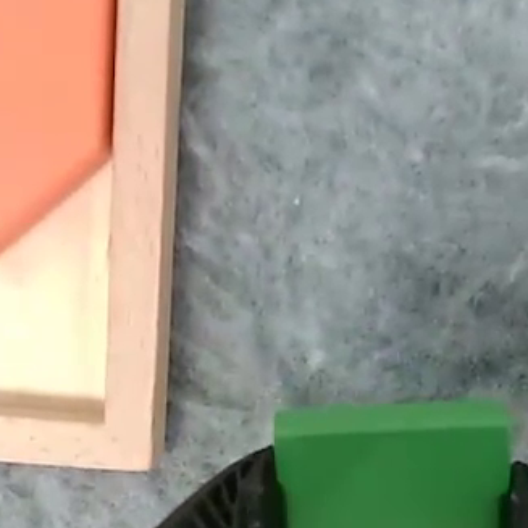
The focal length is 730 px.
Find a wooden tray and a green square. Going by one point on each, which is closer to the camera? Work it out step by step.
Wooden tray: at (25, 357), depth: about 15.4 cm
Green square: at (394, 486), depth: about 12.4 cm
Depths: 12.4 < 15.4
Answer: green square
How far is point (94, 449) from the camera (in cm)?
15.0
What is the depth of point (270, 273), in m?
0.15
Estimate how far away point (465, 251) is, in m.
0.15
